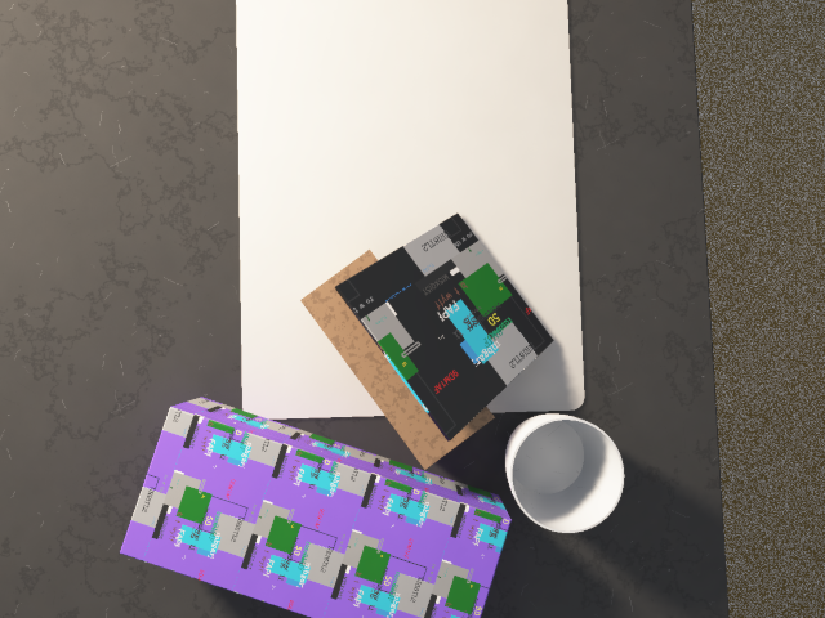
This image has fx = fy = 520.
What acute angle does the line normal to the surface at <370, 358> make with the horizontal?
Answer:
90 deg
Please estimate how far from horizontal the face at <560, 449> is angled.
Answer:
0 deg
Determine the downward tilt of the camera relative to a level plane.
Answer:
88 deg
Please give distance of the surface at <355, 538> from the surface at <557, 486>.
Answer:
0.144 m
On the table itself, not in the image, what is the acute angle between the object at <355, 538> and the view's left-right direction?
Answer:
18 deg
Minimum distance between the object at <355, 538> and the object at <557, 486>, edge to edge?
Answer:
0.010 m
